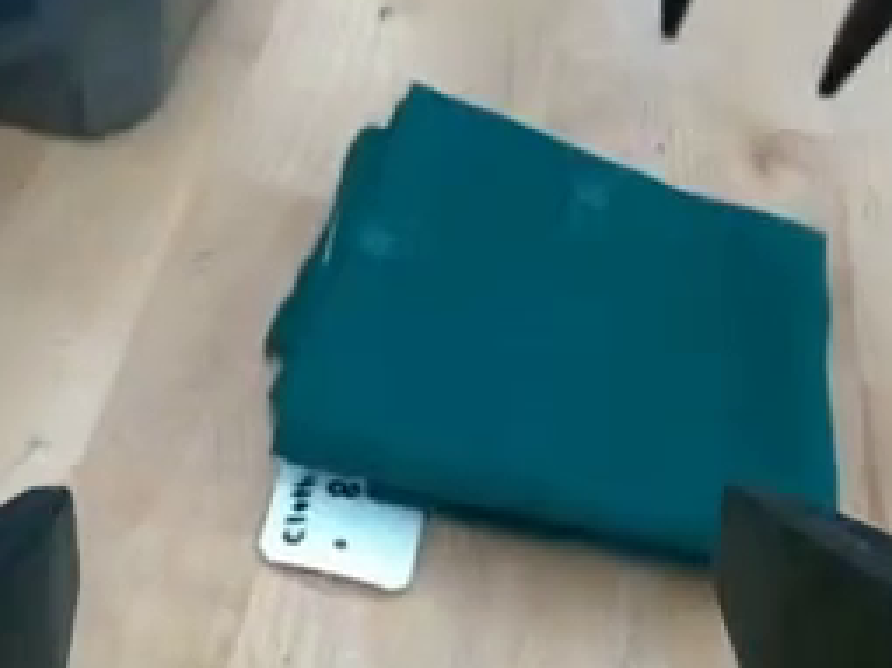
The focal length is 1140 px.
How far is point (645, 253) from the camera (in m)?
0.30
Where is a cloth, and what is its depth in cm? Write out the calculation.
Position in the image: (568, 347)
Edge pixels: (309, 256), (831, 447)
Size in the image = √((831 - 309)² + (447 - 256)²) = 556 px
True size ≈ 13.6 cm
Depth = focal length × true size / size in the image = 1140 × 13.6 / 556 = 27.9 cm
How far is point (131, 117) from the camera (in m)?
0.34
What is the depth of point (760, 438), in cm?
26.9
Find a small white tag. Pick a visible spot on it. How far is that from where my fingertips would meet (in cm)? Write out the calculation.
Where the fingertips would meet: at (386, 521), depth ≈ 11.0 cm
Small white tag: at (337, 533), depth ≈ 26.0 cm
Ahead = object depth - fingertip depth = 26.0 - 11.0 = 15.0 cm
Right of the fingertips ≈ 0.3 cm
Down from the fingertips ≈ 2.9 cm
Total distance = √(ahead² + right² + down²) = √(15.0² + 0.3² + 2.9²) = 15.3 cm
